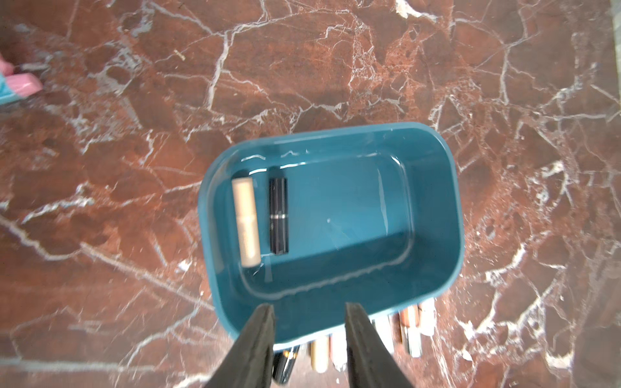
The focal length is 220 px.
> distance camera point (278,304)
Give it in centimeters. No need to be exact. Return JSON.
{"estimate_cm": 23}
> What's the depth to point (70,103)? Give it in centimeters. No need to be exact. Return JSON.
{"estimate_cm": 20}
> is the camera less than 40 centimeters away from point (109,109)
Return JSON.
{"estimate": true}
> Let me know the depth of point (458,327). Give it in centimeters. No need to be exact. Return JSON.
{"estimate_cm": 30}
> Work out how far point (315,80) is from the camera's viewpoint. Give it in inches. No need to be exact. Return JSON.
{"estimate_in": 10}
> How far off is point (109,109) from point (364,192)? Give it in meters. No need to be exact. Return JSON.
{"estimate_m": 0.28}
